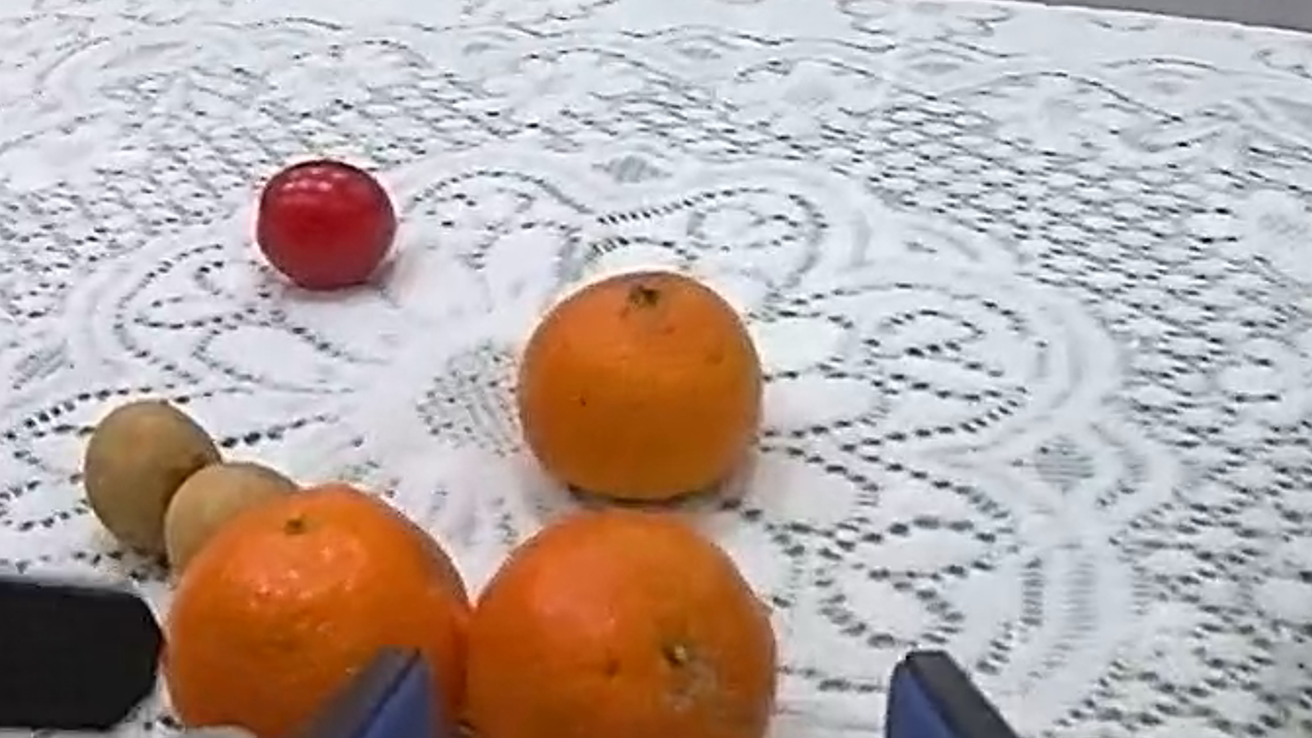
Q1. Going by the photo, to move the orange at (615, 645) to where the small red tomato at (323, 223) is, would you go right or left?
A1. left

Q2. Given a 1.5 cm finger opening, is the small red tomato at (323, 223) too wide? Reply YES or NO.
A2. YES

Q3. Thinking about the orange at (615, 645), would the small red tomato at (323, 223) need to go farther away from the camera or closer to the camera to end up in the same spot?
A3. closer

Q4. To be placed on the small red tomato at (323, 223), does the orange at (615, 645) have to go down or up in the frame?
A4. up

